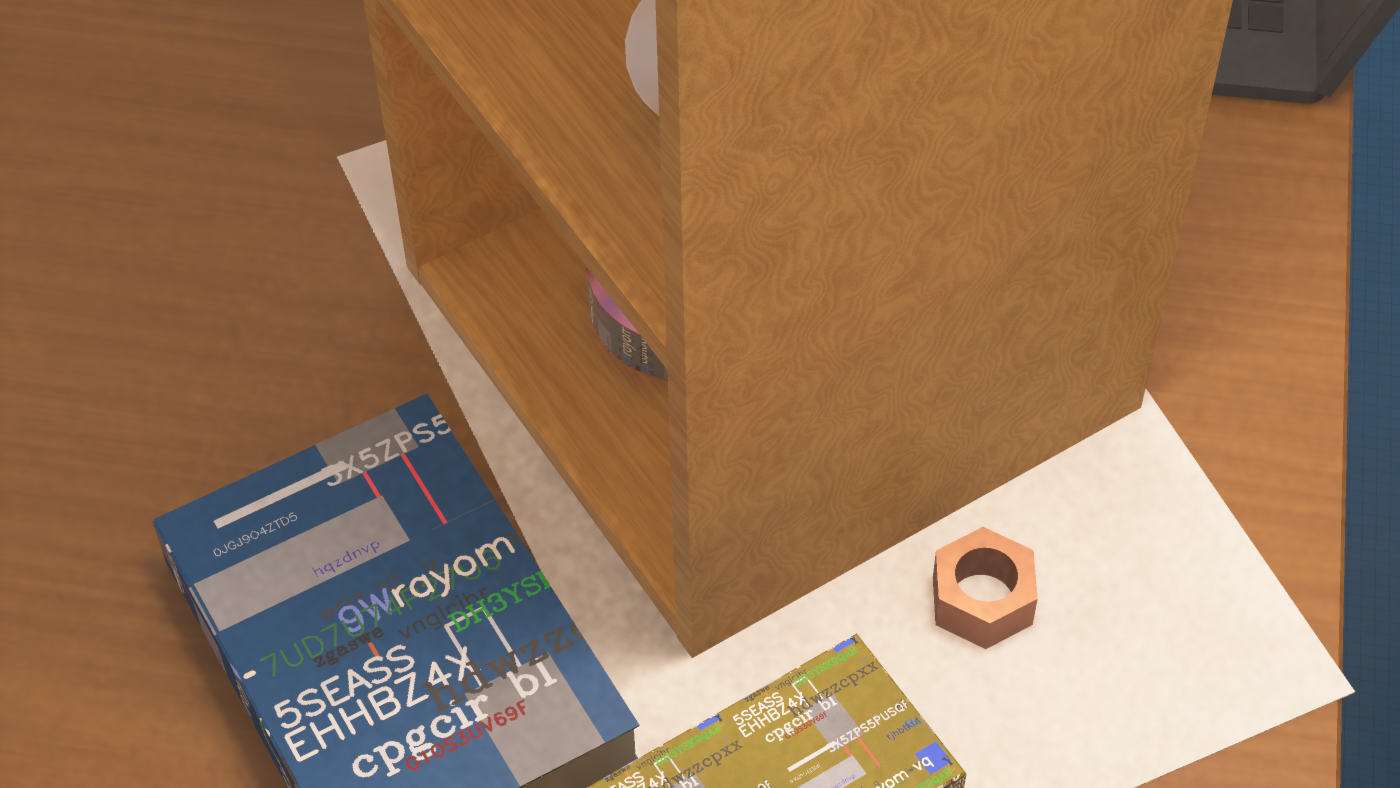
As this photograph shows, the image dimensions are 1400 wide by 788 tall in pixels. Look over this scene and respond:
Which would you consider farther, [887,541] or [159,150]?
[159,150]

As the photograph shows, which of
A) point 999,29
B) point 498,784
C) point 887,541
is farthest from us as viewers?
point 887,541

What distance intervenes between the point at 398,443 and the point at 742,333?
0.22 m

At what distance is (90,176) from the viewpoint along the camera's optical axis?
1.16 m

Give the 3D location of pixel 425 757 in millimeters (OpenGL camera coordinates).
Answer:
(-101, -134, -949)

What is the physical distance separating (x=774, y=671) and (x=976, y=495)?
11.6 centimetres

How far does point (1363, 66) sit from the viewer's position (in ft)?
7.88

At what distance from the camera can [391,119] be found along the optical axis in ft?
3.40

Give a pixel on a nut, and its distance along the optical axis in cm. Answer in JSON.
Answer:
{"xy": [994, 563], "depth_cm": 102.2}

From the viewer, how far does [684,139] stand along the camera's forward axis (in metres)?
0.76

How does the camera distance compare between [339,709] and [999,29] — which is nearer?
[999,29]

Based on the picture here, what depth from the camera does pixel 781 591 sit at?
3.319 feet

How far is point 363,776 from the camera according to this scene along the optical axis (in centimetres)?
94.5

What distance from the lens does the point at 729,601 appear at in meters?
0.99

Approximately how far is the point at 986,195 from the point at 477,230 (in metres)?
0.30

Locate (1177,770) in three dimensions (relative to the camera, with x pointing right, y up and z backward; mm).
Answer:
(182, -144, -980)

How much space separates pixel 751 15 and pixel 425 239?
388 mm

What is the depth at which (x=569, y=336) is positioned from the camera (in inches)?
42.83
